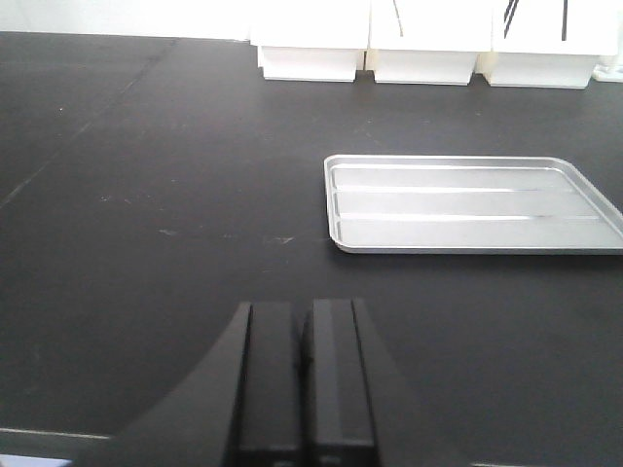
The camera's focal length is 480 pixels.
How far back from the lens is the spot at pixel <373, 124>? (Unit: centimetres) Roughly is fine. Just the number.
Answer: 56
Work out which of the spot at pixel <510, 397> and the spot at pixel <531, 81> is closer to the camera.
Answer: spot at pixel <510, 397>
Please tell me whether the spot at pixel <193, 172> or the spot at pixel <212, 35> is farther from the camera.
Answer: spot at pixel <212, 35>
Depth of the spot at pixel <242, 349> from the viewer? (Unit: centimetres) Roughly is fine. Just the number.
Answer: 9
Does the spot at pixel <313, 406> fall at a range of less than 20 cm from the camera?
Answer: Yep
